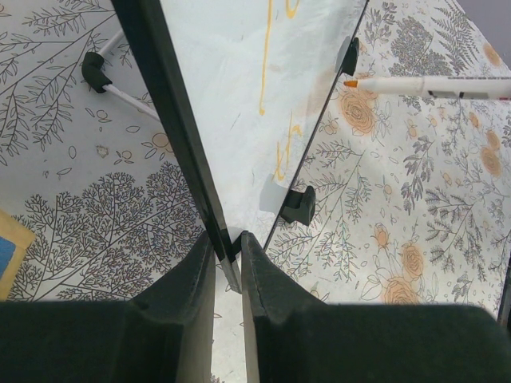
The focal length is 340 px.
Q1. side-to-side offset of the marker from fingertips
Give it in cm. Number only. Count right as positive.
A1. +9.5

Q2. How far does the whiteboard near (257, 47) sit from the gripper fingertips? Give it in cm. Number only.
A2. 8.2

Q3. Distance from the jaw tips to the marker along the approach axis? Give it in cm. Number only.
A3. 5.7

